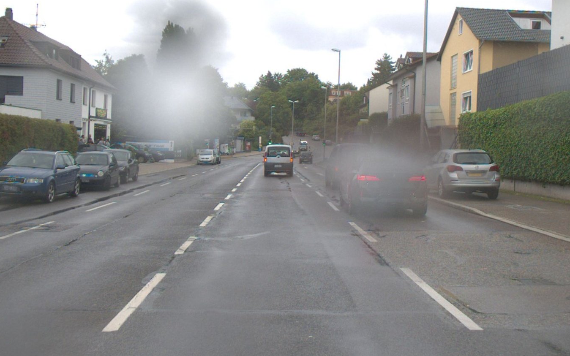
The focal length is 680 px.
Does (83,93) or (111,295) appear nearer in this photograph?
(111,295)

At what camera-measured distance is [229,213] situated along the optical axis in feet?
55.7

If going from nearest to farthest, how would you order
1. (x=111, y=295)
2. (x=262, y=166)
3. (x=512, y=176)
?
(x=111, y=295), (x=512, y=176), (x=262, y=166)

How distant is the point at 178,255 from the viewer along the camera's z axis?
33.6 ft

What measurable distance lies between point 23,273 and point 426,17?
21.4 m

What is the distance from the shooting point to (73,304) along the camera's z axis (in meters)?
6.86

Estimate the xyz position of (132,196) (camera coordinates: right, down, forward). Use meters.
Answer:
(-5.21, 0.61, 23.31)

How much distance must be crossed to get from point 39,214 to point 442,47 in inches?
1748

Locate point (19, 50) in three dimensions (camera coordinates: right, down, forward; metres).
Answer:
(-19.09, -8.72, 48.74)

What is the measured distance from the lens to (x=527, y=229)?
44.9 feet

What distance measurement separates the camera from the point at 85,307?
265 inches

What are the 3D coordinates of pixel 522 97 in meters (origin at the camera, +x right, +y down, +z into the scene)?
(8.94, -2.89, 25.60)

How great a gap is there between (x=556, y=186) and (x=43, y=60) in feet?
124

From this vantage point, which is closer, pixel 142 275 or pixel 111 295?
pixel 111 295

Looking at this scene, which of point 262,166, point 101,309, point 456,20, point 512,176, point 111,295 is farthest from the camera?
point 456,20

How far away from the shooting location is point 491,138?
26778 millimetres

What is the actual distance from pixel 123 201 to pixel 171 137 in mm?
51243

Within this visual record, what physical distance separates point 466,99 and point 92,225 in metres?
40.3

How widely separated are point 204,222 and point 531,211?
8.20 m

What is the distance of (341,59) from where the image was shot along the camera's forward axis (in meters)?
61.3

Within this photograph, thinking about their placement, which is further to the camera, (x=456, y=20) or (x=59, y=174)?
(x=456, y=20)

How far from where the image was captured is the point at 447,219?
1560 centimetres

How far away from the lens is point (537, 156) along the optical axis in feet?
72.7
